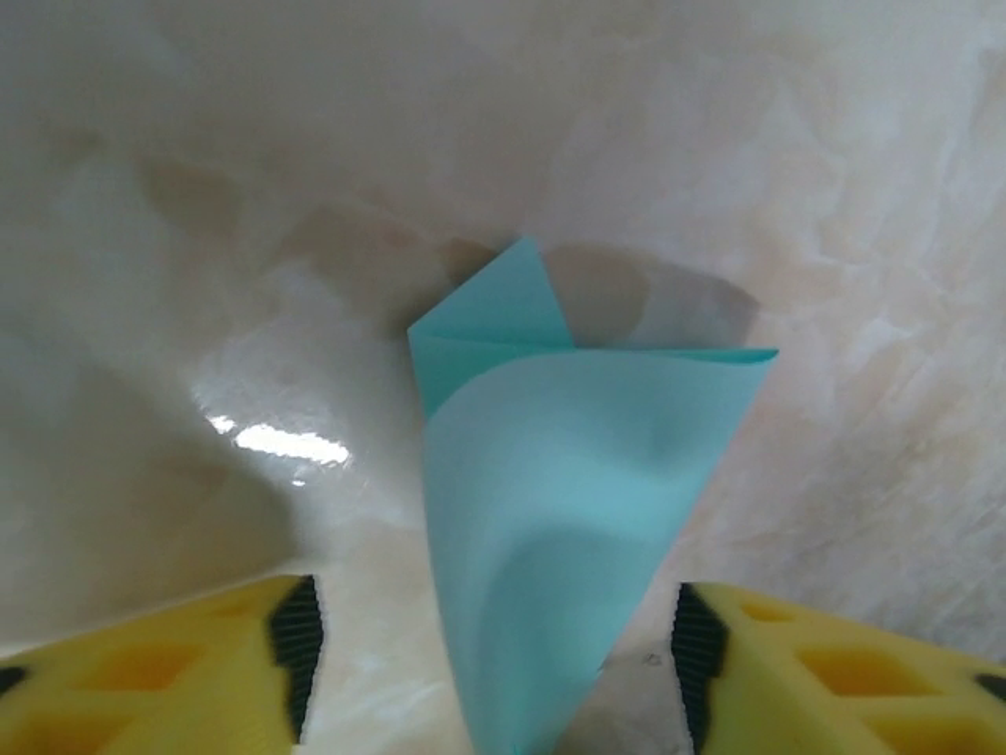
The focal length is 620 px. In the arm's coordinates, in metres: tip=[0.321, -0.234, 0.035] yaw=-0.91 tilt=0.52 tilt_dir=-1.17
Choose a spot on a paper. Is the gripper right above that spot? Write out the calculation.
Paper: at (571, 456)
Spot straight below the gripper: (458, 547)
Gap right in the image: about 0.020 m
Gap up in the image: about 0.014 m
Image right, in the arm's axes = (cos(yaw), sin(yaw)) = (cos(-0.91), sin(-0.91)) = (0.614, -0.790)
Image up, in the arm's axes = (-sin(yaw), cos(yaw)) = (0.790, 0.614)
Move = gap right * image right + gap up * image up = 0.020 * (0.614, -0.790) + 0.014 * (0.790, 0.614) = (0.023, -0.007) m
New position = tip + move = (0.321, -0.234) + (0.023, -0.007) = (0.344, -0.241) m
Distance to move = sqrt(0.023^2 + (-0.007)^2) = 0.024 m
Lined up (within 0.02 m)? 0.024 >= 0.02, so no
